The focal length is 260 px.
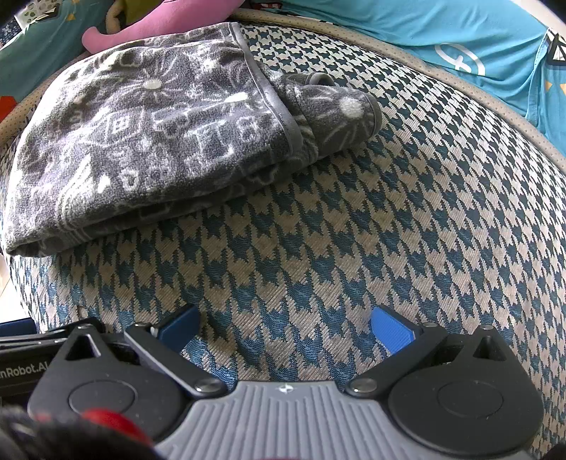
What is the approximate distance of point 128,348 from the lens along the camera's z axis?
0.240 ft

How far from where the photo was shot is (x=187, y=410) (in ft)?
0.154

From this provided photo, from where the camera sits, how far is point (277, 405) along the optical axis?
0.052m

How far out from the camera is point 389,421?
0.044 m

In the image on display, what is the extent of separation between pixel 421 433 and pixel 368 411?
14 mm

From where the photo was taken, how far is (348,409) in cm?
5.0

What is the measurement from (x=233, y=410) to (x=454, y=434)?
0.047 metres

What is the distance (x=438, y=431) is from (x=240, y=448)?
0.128 feet

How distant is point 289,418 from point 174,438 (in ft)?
0.080

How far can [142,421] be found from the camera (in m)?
0.039

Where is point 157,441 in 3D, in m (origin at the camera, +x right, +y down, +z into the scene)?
(-0.025, 0.038, 0.036)

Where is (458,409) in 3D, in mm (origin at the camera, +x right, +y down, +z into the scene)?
(38, 37, 41)

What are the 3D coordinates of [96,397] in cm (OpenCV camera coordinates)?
(-4.4, 3.5, 4.1)

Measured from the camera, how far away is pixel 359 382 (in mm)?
58

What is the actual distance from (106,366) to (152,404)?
0.86 inches

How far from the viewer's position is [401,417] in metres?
0.043

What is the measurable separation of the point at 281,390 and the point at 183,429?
26 millimetres

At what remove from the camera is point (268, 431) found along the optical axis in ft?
0.140
